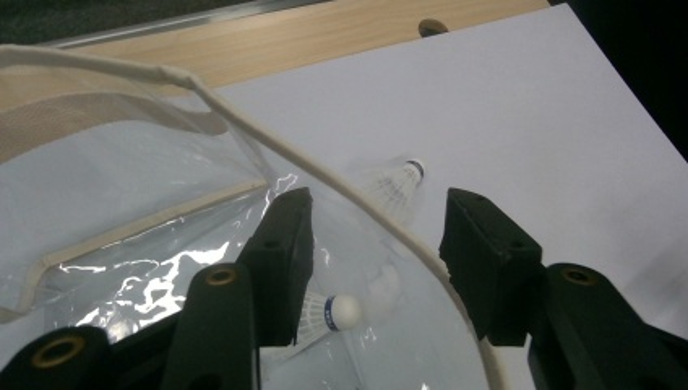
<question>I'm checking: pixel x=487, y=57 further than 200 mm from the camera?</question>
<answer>Yes.</answer>
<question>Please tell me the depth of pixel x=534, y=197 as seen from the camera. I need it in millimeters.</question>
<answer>I'd say 424 mm.</answer>
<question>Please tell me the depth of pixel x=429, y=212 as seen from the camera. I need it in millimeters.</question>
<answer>About 384 mm from the camera.</answer>
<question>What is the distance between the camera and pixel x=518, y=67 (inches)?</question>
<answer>That's 19.3 in.</answer>
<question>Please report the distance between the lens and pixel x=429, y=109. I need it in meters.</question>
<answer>About 0.430 m.</answer>
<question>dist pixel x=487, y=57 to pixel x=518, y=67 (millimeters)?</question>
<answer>48 mm or so.</answer>
